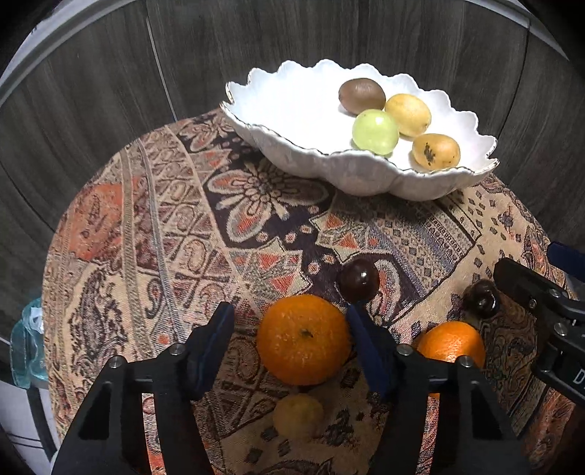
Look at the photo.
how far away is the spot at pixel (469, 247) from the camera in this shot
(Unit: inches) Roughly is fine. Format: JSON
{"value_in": 6}

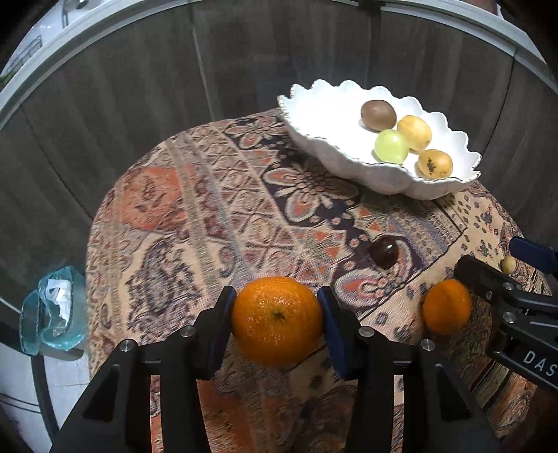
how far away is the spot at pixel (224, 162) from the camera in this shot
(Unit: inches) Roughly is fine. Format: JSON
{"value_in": 10}

